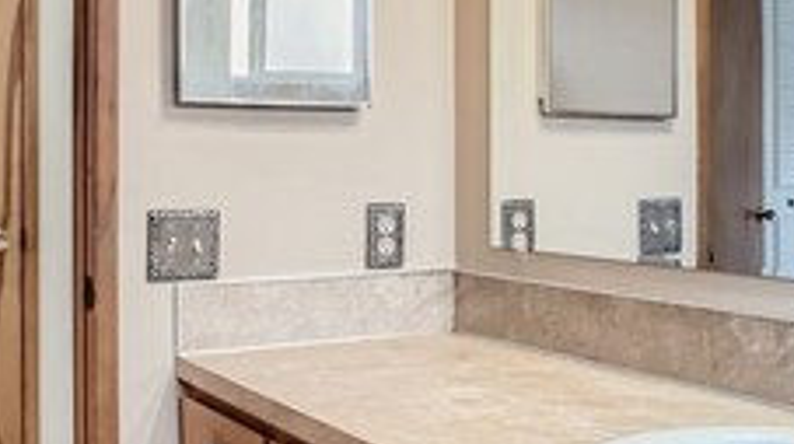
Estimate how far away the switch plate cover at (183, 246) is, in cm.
188.1
